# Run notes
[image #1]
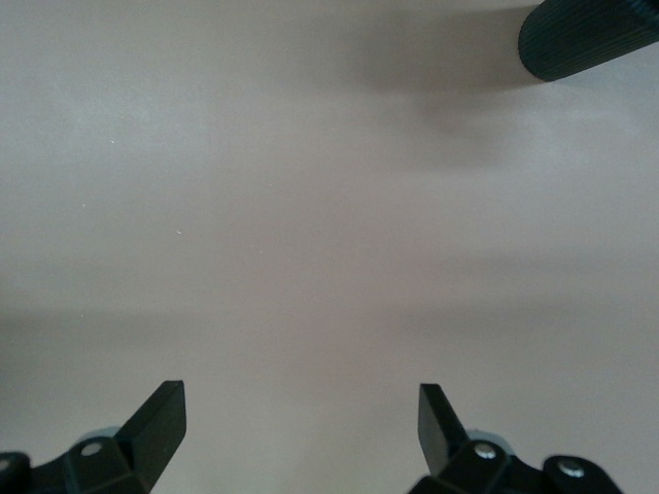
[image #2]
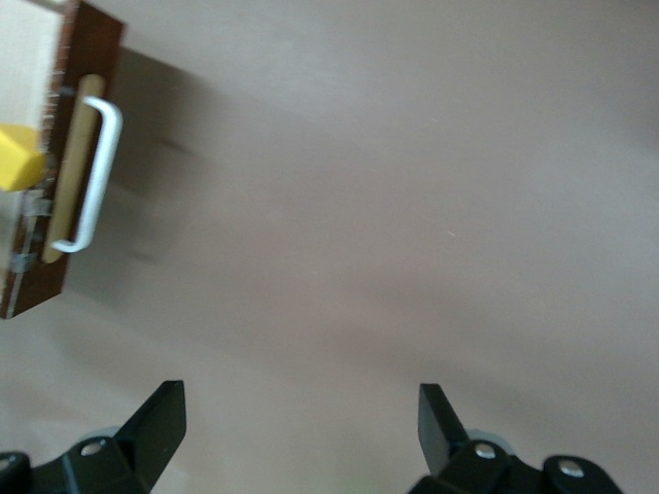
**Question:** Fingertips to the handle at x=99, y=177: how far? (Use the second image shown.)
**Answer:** Roughly 36 cm.

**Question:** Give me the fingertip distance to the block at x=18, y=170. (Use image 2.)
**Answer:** Roughly 40 cm.

